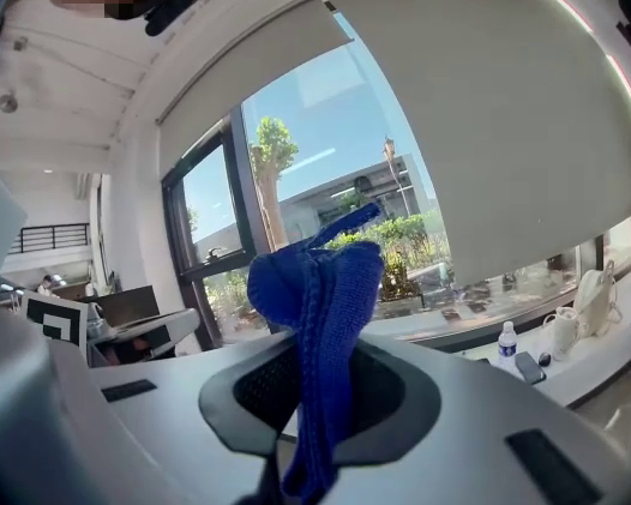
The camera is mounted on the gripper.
Distance between the point at (172, 258) and the point at (263, 283) please
Give it in inches. 66
From the camera, how far is the blue knitted cloth located at (316, 293)? Give it in inches. 4
Estimate the camera's range to the point at (424, 98). Give it in inches. 20
Please determine how far apart the blue knitted cloth located at (316, 293) and the point at (298, 226) are. Give it in inches. 35
